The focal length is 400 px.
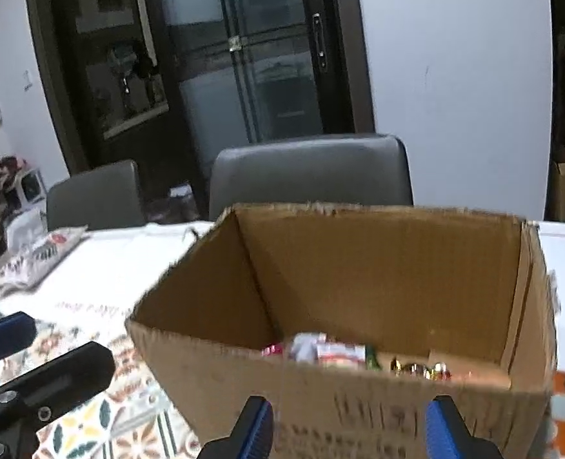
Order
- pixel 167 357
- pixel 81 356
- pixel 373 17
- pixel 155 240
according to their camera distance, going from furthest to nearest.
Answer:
pixel 373 17 > pixel 155 240 > pixel 167 357 > pixel 81 356

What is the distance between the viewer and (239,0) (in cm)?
133.0

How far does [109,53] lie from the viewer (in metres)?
2.640

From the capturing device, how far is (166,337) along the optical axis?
0.202 m

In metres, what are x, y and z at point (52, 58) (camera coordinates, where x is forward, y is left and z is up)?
(1.652, 1.191, 0.910)

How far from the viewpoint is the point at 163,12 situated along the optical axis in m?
1.438

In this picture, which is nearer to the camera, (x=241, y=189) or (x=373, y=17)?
(x=241, y=189)

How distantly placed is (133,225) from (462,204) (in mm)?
1055

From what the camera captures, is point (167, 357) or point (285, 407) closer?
point (285, 407)

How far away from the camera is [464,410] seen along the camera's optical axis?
13.5 centimetres

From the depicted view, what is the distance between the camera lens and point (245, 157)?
28.51 inches

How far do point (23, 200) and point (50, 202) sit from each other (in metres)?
1.206

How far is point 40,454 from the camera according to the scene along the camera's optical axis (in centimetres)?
31.9

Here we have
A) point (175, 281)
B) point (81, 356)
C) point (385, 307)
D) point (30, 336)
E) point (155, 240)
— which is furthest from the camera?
point (155, 240)

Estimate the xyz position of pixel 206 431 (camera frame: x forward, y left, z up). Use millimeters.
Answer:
(257, 59, -142)

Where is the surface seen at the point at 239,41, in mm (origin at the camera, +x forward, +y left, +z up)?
(1410, 186, 726)

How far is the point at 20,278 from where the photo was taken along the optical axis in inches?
26.58

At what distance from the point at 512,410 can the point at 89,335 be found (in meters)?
0.523

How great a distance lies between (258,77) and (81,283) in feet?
3.552

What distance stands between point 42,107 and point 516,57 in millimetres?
2093

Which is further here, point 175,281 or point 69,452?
point 69,452

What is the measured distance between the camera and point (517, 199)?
3.944 feet
